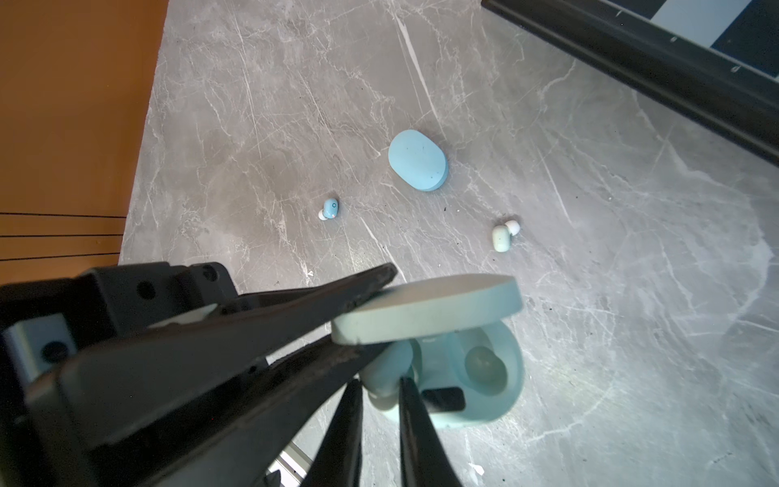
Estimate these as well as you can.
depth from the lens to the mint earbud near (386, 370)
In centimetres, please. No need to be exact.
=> The distance between the lens and the mint earbud near (386, 370) is 9 cm.
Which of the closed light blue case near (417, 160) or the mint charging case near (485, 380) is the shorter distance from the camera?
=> Between the closed light blue case near (417, 160) and the mint charging case near (485, 380), the one that comes first in depth is the mint charging case.
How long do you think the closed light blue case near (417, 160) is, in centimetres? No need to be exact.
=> The physical length of the closed light blue case near (417, 160) comes to roughly 6 cm.
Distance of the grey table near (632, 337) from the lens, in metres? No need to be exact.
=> The camera is separated from the grey table near (632, 337) by 0.21 m.
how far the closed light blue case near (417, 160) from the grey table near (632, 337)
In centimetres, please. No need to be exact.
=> The estimated distance from the grey table near (632, 337) to the closed light blue case near (417, 160) is 21 cm.
